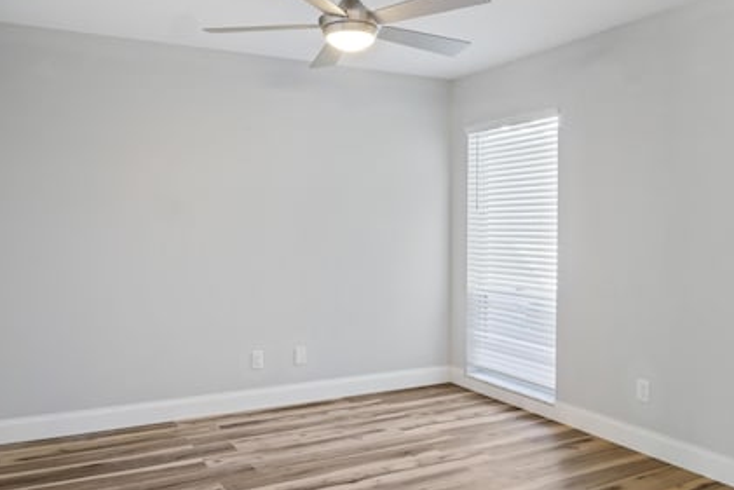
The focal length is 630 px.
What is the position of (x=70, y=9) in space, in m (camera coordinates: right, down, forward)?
(-1.67, -1.33, 3.49)

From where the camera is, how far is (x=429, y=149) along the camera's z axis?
17.2 feet

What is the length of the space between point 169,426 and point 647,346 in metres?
3.01

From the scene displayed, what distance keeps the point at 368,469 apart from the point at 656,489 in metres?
1.46

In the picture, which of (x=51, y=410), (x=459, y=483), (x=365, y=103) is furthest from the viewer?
(x=365, y=103)

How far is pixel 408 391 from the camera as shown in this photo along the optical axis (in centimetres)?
508

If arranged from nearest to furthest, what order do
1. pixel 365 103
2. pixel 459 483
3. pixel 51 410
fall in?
1. pixel 459 483
2. pixel 51 410
3. pixel 365 103

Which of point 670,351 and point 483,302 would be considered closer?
point 670,351

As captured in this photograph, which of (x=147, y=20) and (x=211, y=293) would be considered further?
(x=211, y=293)

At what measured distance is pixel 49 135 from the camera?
3.85m

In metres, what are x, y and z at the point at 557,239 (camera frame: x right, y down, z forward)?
(1.30, -0.04, 4.34)

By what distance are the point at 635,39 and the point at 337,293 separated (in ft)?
8.69

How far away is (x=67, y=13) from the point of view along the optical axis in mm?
3547

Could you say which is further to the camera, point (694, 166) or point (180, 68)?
point (180, 68)

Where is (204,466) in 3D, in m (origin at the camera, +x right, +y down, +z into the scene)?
(-0.89, 1.21, 3.44)

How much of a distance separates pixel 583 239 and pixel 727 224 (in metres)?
0.96

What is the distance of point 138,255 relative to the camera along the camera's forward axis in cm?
412

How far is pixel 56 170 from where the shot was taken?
12.7ft

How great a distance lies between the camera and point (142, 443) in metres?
3.79

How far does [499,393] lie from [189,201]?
269cm

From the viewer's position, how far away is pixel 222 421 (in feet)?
13.9

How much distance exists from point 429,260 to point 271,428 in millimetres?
1954

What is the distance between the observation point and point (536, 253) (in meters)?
4.54
